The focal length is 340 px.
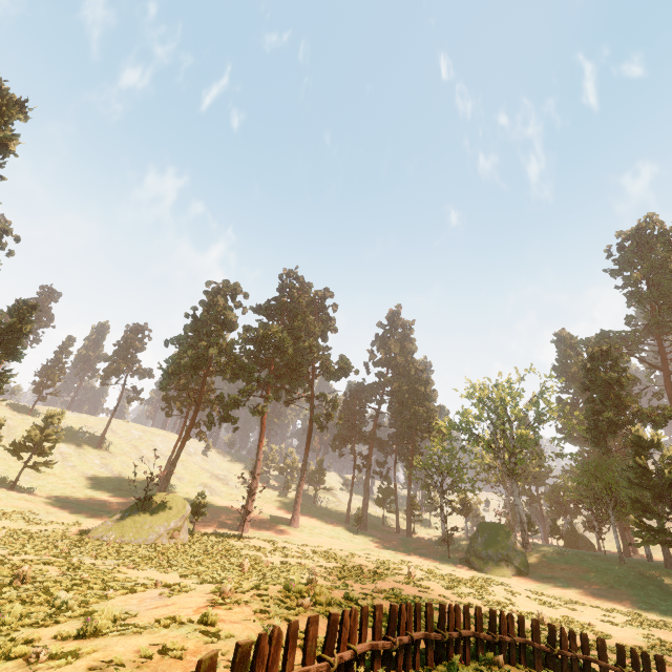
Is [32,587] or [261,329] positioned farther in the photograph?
[261,329]

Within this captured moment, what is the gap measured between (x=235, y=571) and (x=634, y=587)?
3592 cm

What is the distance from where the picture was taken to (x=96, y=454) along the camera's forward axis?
5700 centimetres

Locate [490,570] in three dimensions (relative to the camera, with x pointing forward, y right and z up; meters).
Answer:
(35.03, 16.15, -24.47)

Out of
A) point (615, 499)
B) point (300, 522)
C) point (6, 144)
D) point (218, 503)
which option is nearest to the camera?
point (6, 144)

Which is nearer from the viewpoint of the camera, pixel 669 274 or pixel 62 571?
pixel 62 571

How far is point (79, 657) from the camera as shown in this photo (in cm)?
548

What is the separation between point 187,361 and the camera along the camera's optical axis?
37.2 meters

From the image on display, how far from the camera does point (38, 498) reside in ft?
111

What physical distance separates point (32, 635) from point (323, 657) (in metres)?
7.02

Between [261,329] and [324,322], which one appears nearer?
[261,329]

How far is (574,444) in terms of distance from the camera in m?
64.7

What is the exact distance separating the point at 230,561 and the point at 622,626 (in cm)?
2517

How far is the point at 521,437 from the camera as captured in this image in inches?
1622

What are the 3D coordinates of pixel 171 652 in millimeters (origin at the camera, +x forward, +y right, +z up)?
(5691, -2783, -5362)

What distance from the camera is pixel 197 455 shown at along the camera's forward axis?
3088 inches

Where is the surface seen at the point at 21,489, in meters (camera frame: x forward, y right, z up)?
(38.84, -36.36, -17.78)

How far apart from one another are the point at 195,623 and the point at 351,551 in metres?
31.1

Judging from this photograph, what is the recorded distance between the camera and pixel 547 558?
37.8 meters

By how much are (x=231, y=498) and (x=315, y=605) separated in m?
54.7

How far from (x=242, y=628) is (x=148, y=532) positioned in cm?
2193

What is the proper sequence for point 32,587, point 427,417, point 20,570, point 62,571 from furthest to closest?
point 427,417
point 62,571
point 20,570
point 32,587

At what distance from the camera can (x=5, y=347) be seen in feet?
97.7
